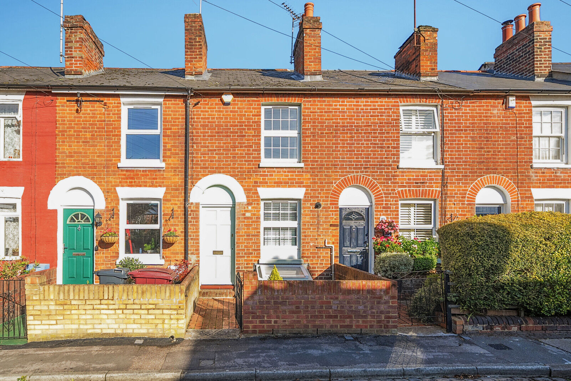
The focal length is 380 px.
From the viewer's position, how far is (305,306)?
7328 mm

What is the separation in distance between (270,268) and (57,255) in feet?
19.1

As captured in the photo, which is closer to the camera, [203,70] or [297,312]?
[297,312]

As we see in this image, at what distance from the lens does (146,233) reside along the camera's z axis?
10.9 metres

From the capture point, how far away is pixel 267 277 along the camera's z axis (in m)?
9.36

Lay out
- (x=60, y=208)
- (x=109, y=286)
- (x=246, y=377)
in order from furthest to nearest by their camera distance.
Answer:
(x=60, y=208), (x=109, y=286), (x=246, y=377)

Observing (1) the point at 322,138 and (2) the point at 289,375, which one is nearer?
(2) the point at 289,375

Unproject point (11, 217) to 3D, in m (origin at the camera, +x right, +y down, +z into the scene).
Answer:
(-7.64, 0.75, 10.71)

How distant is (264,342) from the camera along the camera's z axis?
691 cm

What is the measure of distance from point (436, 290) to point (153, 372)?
5.80 m

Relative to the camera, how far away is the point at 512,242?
7.61 m

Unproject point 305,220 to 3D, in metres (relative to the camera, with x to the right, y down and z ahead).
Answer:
(0.56, 0.86, 10.93)

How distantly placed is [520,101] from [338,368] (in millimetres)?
9768

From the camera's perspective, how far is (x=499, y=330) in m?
7.61

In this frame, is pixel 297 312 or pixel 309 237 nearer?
pixel 297 312

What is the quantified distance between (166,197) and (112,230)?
1712 mm

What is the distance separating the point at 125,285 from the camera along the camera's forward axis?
23.0 ft

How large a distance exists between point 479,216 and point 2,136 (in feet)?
41.5

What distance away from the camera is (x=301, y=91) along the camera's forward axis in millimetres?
10977

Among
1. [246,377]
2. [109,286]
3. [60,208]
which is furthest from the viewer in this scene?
[60,208]

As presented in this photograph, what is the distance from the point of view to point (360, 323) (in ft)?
24.3

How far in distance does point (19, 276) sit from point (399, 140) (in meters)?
10.1

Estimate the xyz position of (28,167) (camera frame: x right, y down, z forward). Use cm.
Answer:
(-712, -64, 1062)
